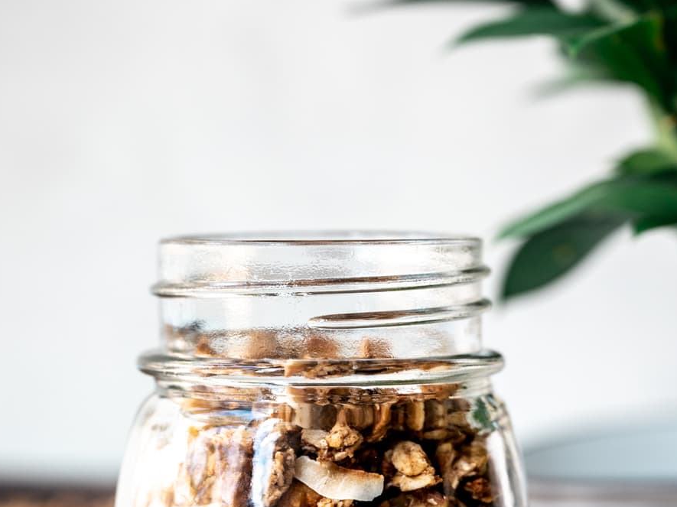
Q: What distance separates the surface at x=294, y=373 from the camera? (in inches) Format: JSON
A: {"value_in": 16.2}
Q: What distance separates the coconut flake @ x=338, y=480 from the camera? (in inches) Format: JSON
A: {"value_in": 15.8}
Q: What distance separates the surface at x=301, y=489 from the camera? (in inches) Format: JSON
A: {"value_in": 15.8}
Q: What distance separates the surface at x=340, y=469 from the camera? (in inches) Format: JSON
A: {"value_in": 15.8}
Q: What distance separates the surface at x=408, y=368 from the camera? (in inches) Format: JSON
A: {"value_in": 16.5}
